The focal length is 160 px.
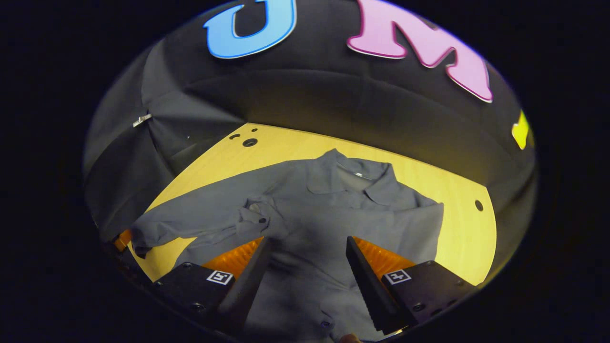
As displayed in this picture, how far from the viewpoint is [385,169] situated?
14.37 inches

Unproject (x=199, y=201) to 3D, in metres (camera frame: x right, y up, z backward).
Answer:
(-0.257, -0.071, -0.302)

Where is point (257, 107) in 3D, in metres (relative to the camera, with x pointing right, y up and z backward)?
(-0.174, 0.277, -0.480)

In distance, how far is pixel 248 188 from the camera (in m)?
0.339

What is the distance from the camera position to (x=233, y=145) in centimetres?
51.4

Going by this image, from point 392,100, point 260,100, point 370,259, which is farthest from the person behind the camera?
point 260,100

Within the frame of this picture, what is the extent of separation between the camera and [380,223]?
0.874 ft

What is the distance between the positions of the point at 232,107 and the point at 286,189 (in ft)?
1.521

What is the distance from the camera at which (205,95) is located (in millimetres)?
456

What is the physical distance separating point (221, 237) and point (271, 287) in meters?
0.143

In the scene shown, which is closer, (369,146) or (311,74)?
(311,74)

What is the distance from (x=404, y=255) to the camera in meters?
0.200

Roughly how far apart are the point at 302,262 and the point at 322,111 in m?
0.420

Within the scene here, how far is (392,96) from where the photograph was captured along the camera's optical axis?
263mm

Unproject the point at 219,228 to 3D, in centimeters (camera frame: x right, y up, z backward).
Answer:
(-17.0, -11.8, -24.9)

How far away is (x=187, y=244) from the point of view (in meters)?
0.220

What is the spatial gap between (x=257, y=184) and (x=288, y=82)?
0.311 m

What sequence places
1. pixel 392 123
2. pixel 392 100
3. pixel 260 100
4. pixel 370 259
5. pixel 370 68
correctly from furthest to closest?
pixel 260 100 > pixel 392 123 > pixel 392 100 > pixel 370 68 > pixel 370 259

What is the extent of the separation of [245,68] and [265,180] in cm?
36.7

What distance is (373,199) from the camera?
1.018 ft

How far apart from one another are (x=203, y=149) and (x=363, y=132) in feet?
2.430

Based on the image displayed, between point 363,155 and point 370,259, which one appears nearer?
point 370,259

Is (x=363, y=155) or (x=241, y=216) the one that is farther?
(x=363, y=155)
